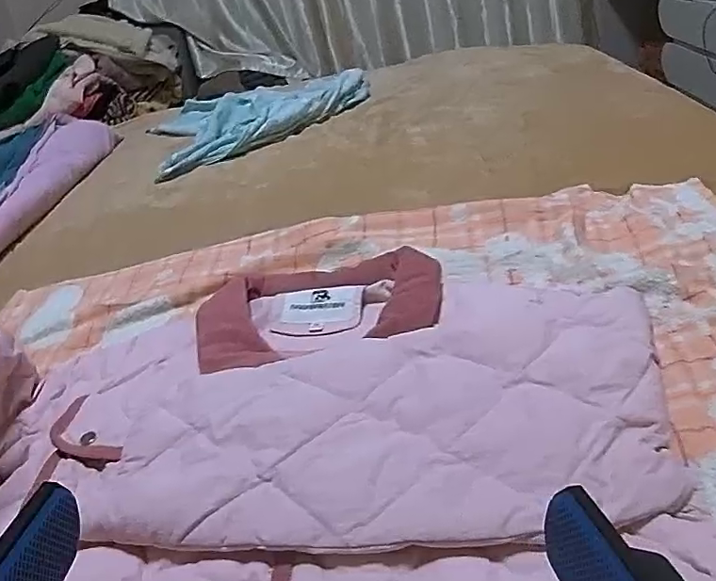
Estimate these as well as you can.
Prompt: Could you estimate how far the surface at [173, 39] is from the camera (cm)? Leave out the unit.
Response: 236.6

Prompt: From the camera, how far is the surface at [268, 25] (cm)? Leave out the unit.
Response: 252.1

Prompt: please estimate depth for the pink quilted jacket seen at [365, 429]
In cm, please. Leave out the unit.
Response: 35.5

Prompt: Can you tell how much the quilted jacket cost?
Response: No, the photo doesn't show its price.

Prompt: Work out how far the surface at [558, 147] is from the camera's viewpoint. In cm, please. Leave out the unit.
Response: 84.9

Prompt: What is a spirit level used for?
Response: Checking whether a surface is level or plumb.

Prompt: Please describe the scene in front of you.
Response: A pink quilted jacket with a darker reddish collar lies on an orange and white checked cloth, with the tips of my gripper at the bottom corners. Behind it is a tan surface with a crumpled light blue cloth on it. A pile of assorted fabrics sits at the left, and a shiny pale curtain hangs at the back.

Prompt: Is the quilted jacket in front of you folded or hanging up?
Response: It is folded and lying flat.

